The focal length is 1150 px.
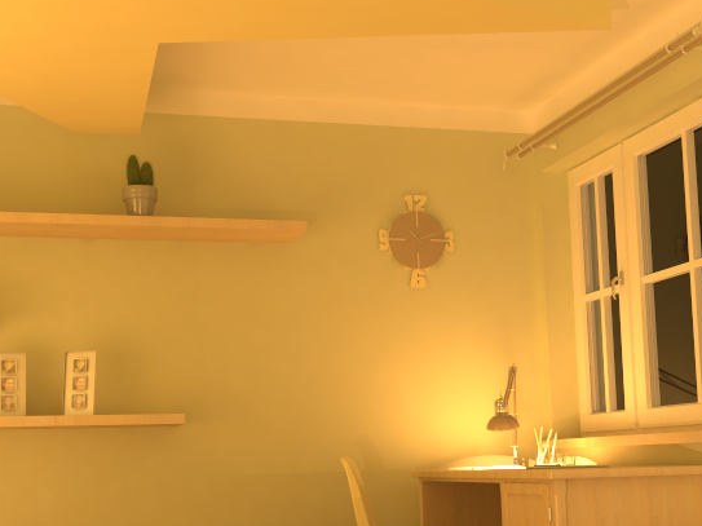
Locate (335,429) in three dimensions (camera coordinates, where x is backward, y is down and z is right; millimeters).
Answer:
(-5016, 735, -68)

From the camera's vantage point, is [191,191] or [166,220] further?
[191,191]

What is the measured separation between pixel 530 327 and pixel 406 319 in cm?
61

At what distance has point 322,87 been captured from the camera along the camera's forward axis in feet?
16.7

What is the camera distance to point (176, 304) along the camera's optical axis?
16.2ft

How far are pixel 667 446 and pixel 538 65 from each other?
1.68 metres

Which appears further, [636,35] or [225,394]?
[225,394]

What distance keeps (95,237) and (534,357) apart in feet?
6.79

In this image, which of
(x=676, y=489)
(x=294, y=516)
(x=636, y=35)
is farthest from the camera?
(x=294, y=516)

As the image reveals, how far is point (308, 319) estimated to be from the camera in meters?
5.07

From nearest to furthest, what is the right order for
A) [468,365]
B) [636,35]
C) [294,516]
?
[636,35], [294,516], [468,365]

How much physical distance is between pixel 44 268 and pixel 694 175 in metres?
2.66

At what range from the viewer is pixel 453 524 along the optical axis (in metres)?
4.91

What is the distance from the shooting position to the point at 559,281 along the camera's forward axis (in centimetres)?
538

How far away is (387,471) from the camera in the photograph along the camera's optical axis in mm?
5046

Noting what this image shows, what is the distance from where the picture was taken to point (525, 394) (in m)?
5.29

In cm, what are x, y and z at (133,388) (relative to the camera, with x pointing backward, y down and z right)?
(-481, 53, -92)

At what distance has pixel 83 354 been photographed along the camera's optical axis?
4.60 m

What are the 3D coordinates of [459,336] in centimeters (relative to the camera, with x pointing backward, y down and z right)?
(-525, 34, 50)

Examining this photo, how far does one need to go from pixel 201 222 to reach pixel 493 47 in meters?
1.38

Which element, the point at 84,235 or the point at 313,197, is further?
the point at 313,197

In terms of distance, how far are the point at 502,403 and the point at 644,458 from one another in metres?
0.62

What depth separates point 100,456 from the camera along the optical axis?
473 centimetres
